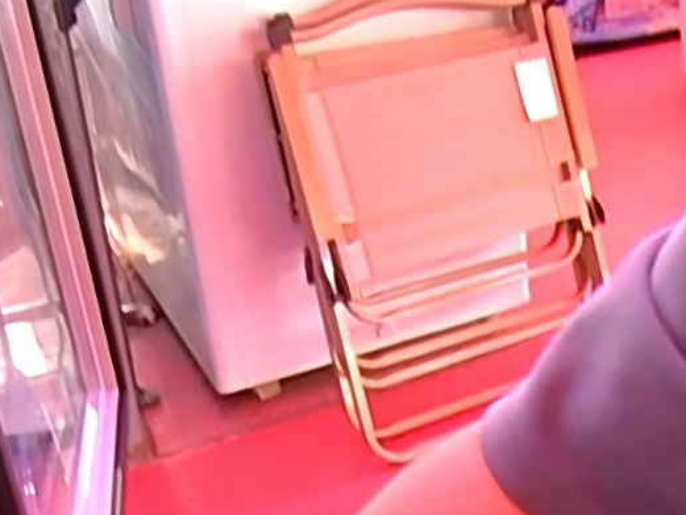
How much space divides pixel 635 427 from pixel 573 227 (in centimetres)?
138.3

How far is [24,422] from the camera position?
1.493 meters

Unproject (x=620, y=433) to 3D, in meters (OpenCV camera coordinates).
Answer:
(0.100, 0.063, 0.318)

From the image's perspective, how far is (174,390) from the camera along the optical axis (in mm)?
1816

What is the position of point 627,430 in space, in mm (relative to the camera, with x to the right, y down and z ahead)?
(102, 62, 317)

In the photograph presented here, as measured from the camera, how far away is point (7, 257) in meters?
2.777

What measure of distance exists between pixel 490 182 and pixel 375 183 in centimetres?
22.8

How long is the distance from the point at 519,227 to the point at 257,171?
48.4 centimetres

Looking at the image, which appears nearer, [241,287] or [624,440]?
[624,440]

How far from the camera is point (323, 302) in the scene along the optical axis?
1489mm

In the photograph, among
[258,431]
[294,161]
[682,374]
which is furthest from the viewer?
[258,431]

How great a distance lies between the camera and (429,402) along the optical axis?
158.5cm

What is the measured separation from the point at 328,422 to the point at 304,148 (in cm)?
51.2

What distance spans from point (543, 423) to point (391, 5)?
1.307 metres

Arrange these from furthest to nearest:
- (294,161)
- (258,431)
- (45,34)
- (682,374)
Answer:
(258,431), (294,161), (45,34), (682,374)

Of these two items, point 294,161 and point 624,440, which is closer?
point 624,440

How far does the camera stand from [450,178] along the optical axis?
5.044 ft

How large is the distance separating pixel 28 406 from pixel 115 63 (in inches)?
33.61

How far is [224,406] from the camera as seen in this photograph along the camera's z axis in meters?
1.692

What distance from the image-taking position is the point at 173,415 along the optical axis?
1.733 metres

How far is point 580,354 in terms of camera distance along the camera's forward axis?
0.346 m

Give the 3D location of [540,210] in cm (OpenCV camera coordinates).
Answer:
(36.2, -8.7, 162.8)

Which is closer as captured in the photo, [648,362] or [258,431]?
[648,362]
